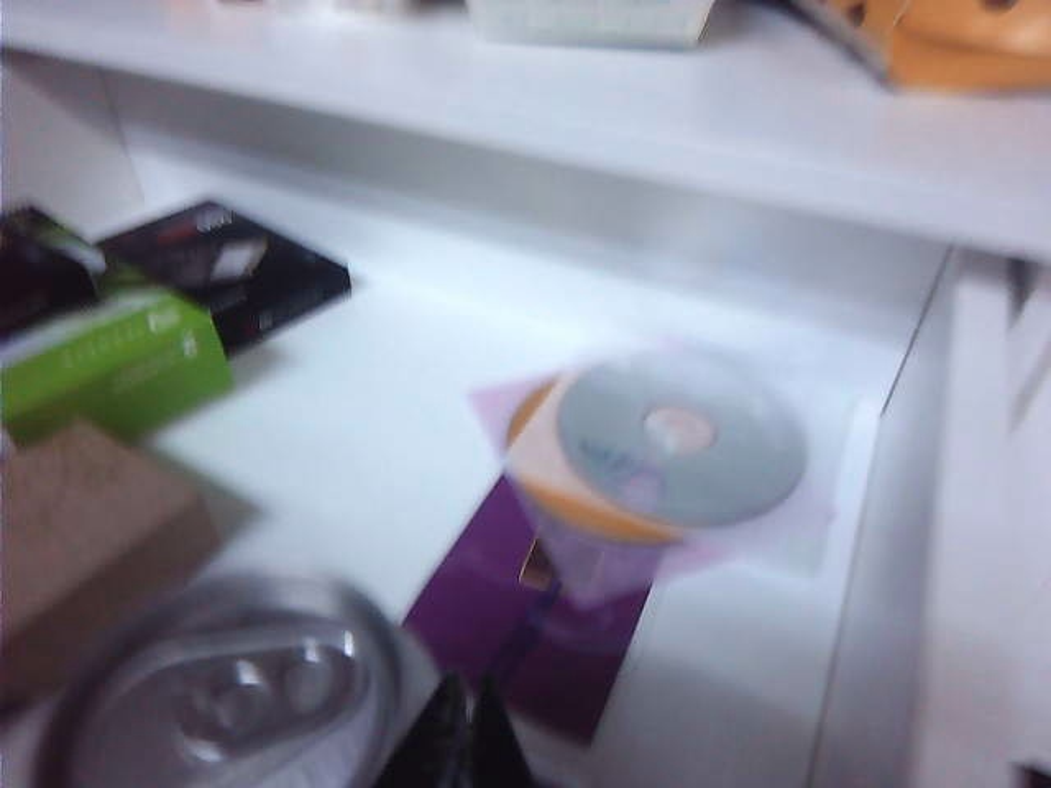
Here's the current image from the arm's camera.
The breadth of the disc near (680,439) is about 11.6 cm.
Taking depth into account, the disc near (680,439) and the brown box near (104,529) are 24.6 cm apart.
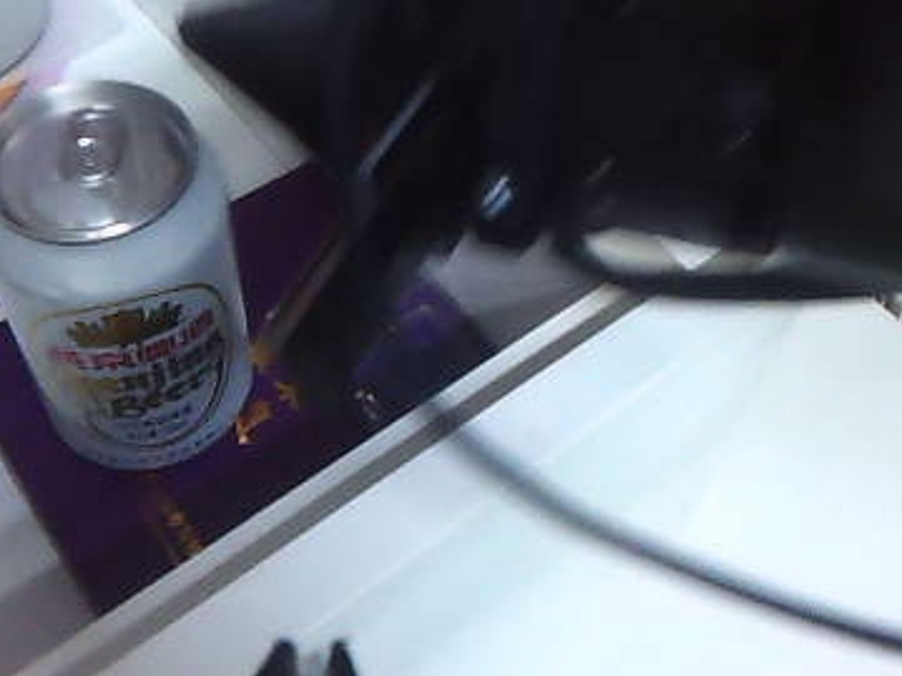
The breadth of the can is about 6.4 cm.
